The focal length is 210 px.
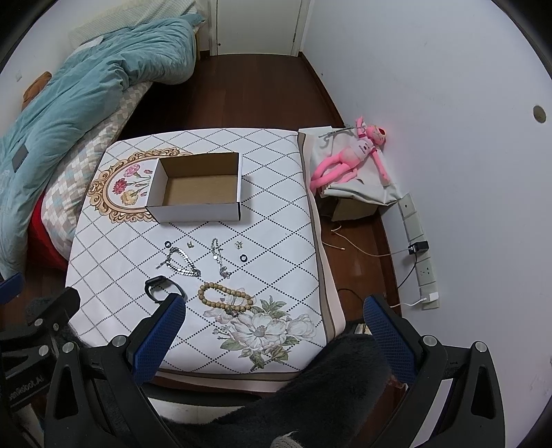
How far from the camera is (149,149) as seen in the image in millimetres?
467

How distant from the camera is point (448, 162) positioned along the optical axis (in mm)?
468

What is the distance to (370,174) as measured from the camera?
0.82 metres

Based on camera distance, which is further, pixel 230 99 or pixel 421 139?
pixel 230 99

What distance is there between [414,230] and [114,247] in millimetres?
920

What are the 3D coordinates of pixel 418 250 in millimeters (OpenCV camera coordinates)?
(476, 54, 587)

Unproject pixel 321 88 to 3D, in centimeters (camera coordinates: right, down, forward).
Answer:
(36.6, -114.4, 135.8)

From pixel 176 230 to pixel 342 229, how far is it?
29.02 inches

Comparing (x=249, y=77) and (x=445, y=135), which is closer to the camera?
(x=445, y=135)

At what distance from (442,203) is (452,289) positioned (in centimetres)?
27.9

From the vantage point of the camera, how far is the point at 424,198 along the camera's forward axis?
1.986 feet

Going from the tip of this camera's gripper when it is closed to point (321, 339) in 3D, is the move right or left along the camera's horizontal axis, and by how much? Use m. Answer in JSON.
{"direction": "right", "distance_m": 0.085}

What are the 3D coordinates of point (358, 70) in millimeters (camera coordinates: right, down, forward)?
(453, -886, 828)

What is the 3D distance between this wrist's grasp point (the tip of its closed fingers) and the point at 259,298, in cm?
25.1

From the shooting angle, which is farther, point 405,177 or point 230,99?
point 230,99

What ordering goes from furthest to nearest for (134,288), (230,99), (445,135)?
(230,99), (445,135), (134,288)

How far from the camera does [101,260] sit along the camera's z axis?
0.35 meters

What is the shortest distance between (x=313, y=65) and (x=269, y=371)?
2.11 meters

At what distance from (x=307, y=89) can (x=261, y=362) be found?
1.78 metres

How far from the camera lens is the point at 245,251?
39.6cm

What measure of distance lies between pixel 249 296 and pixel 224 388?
200mm

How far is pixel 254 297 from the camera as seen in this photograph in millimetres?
366

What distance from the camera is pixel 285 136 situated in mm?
523

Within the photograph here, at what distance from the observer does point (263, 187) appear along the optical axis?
454 millimetres

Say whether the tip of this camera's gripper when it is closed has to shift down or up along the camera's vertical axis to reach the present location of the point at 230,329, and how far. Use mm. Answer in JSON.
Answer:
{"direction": "down", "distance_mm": 130}

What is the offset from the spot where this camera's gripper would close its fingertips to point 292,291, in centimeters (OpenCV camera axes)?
(3.2, 6.7, 24.6)

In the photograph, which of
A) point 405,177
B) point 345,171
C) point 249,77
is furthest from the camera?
point 249,77
